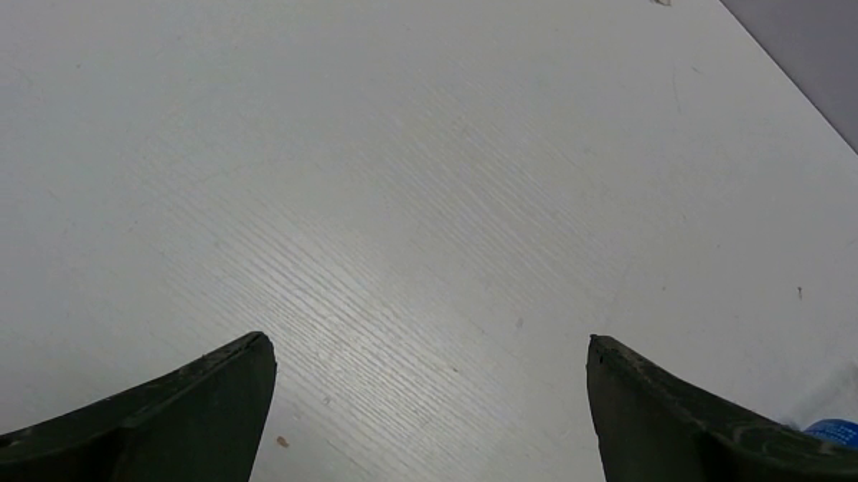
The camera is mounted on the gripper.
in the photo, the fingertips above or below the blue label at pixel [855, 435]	above
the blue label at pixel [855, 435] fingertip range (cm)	35.5
